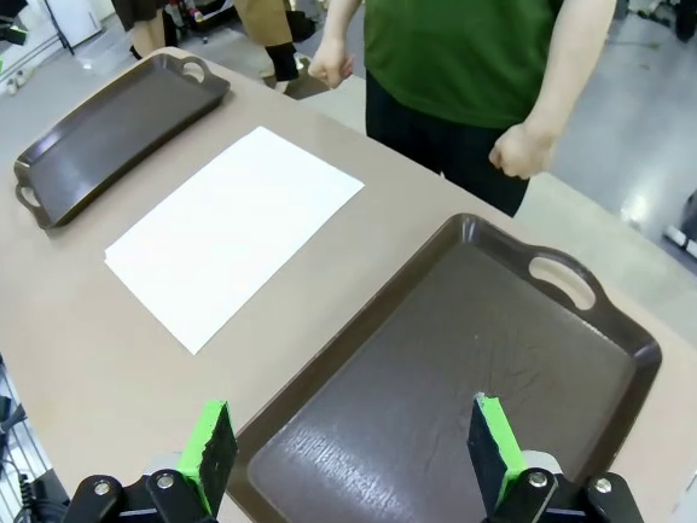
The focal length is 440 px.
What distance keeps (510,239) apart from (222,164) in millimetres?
405

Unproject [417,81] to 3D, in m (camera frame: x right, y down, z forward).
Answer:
(0.112, -0.295, 0.668)

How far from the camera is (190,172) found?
605 millimetres

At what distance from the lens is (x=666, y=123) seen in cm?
188.5

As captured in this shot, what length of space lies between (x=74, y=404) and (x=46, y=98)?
349.5 cm

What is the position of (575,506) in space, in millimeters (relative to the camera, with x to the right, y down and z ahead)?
(51, 55, 77)

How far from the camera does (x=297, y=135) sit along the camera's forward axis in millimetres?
624

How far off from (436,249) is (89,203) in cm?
52.1

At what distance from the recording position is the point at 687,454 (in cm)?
32.4

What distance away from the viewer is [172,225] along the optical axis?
21.66 inches

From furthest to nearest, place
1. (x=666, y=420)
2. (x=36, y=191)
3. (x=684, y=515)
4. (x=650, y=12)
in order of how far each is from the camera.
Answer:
1. (x=650, y=12)
2. (x=684, y=515)
3. (x=36, y=191)
4. (x=666, y=420)

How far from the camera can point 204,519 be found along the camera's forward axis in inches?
2.94

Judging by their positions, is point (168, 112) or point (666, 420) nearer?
point (666, 420)

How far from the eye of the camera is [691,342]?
4.079 ft

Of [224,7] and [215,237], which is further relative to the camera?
[224,7]

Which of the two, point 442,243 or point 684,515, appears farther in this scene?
point 684,515

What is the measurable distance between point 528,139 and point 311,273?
394 mm

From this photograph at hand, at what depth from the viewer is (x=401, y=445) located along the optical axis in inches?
14.63

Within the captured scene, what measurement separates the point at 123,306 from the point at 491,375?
1.408 ft

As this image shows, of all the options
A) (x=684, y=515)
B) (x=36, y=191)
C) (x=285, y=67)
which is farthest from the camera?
(x=285, y=67)

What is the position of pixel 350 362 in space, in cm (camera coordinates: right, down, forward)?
(0.2, 10.0, 42.1)

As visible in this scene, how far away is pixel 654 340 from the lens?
1.229 feet

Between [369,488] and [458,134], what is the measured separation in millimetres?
597
